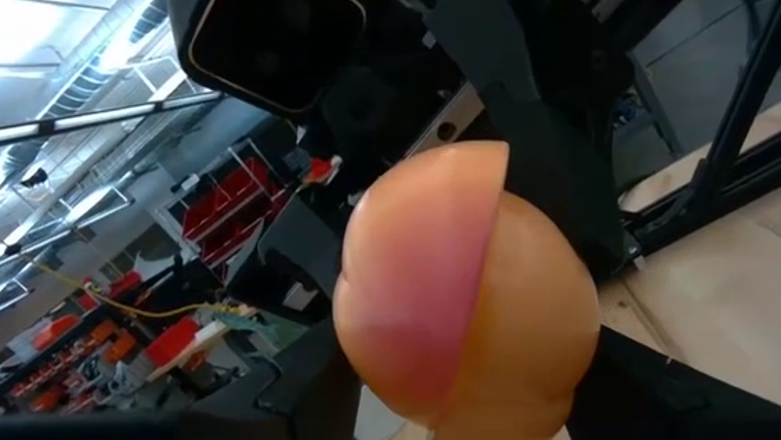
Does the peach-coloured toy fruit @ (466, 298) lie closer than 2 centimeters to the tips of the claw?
no
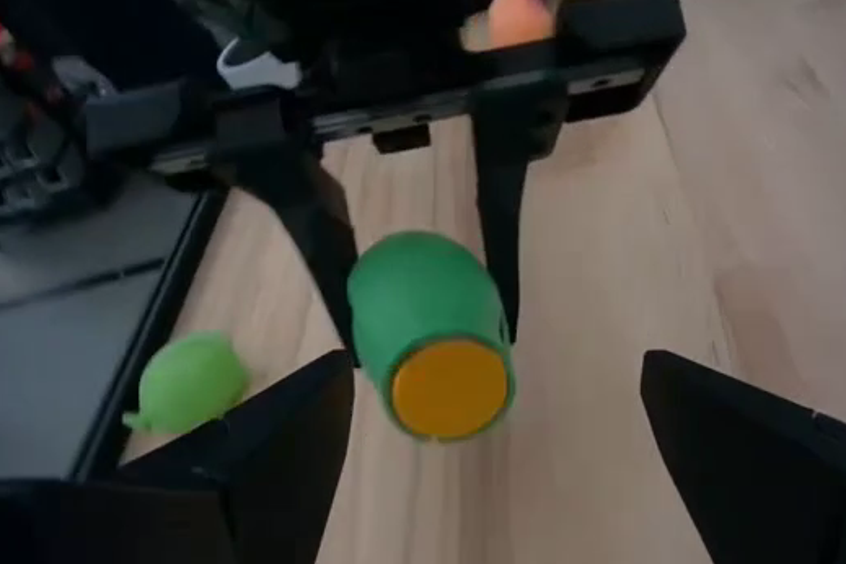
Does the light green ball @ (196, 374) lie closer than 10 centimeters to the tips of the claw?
no
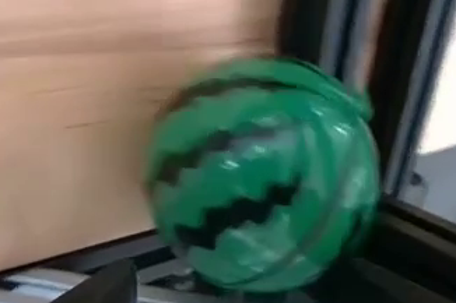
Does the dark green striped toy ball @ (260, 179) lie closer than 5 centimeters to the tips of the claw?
yes
